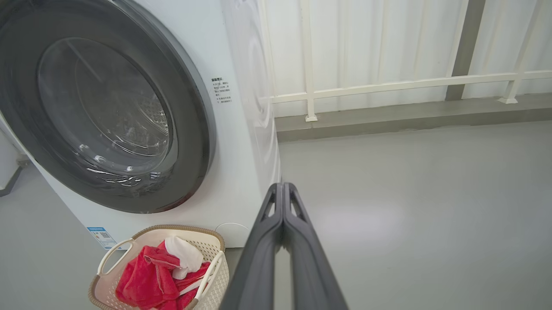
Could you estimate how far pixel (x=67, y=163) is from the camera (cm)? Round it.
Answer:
48cm
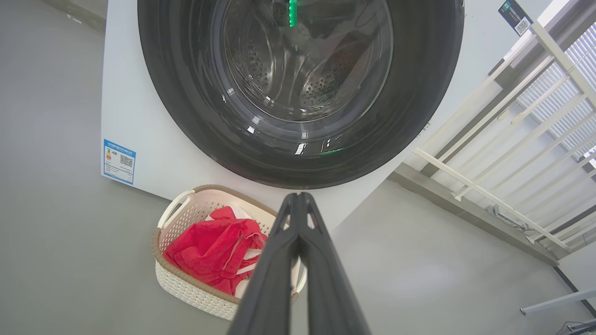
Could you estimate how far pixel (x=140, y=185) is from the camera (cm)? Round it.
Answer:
54cm
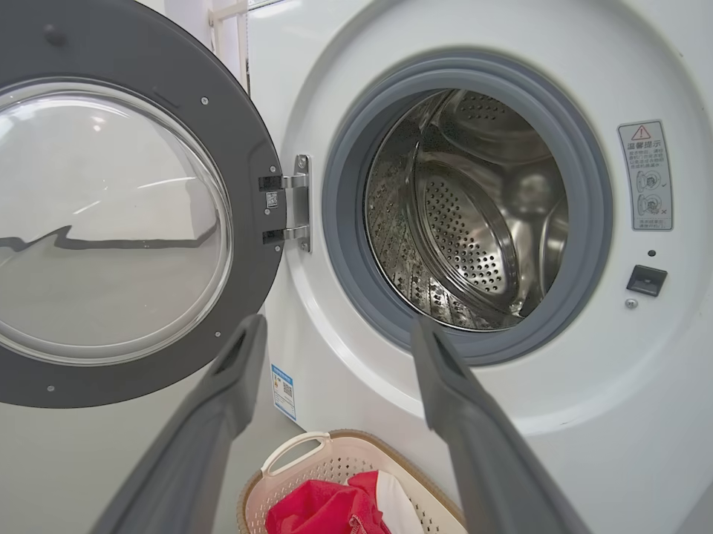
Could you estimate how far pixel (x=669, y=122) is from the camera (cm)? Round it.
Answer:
26cm
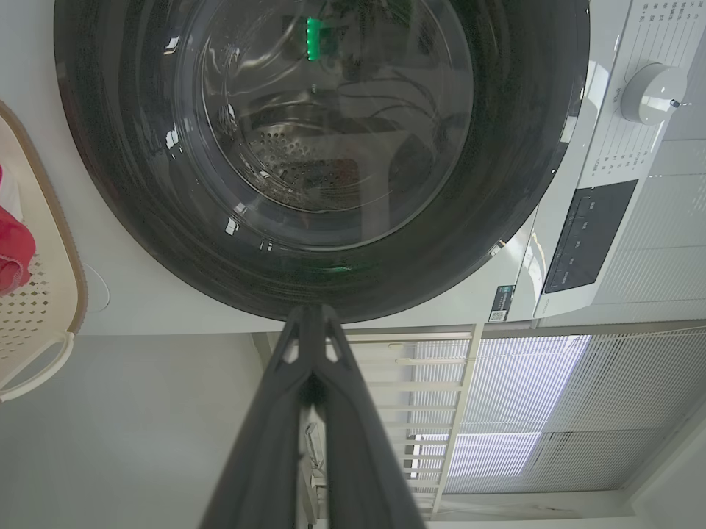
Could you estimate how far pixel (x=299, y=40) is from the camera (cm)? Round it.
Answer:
36cm
